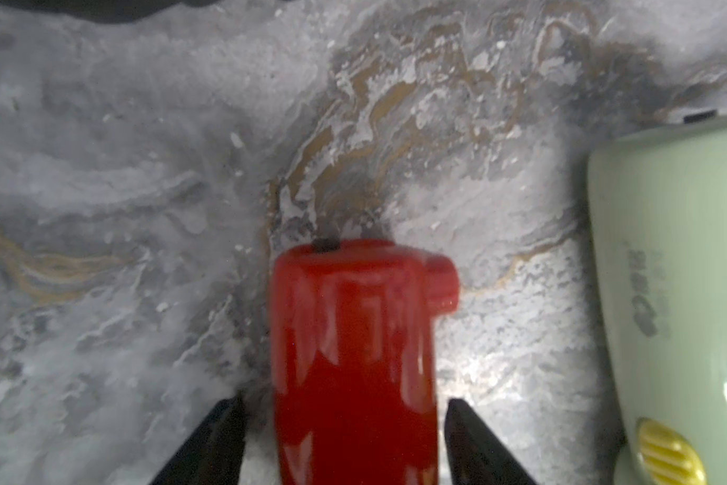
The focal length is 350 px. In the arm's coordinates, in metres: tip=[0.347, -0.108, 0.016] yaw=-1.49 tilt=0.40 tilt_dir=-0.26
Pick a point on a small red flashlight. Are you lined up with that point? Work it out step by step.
Small red flashlight: pixel (355, 360)
Going straight down, the gripper lands at: (344, 420)
Gap right in the image ≈ -0.002 m
Gap up in the image ≈ 0.028 m
Image right, in the arm's axes = (cos(yaw), sin(yaw)) = (cos(-1.49), sin(-1.49)) = (0.081, -0.997)
Image up, in the arm's axes = (-sin(yaw), cos(yaw)) = (0.997, 0.081)
Move = gap right · image right + gap up · image up = -0.002 · (0.081, -0.997) + 0.028 · (0.997, 0.081) = (0.028, 0.004) m
Goal = tip + move = (0.347, -0.108) + (0.028, 0.004) = (0.375, -0.104) m
Distance to move = √(0.028² + 0.004²) = 0.028 m
Lined up (within 0.02 m)? 0.028 ≥ 0.02, so no
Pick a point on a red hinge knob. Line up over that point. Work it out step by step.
Red hinge knob: pixel (439, 289)
Going straight down, the gripper lands at: (344, 420)
Gap right in the image ≈ 0.017 m
Gap up in the image ≈ 0.040 m
Image right, in the arm's axes = (cos(yaw), sin(yaw)) = (cos(-1.49), sin(-1.49)) = (0.081, -0.997)
Image up, in the arm's axes = (-sin(yaw), cos(yaw)) = (0.997, 0.081)
Move = gap right · image right + gap up · image up = 0.017 · (0.081, -0.997) + 0.040 · (0.997, 0.081) = (0.041, -0.014) m
Goal = tip + move = (0.347, -0.108) + (0.041, -0.014) = (0.388, -0.122) m
Distance to move = √(0.041² + (-0.014)²) = 0.043 m
Lined up before moving (within 0.02 m)? 0.043 ≥ 0.02, so no
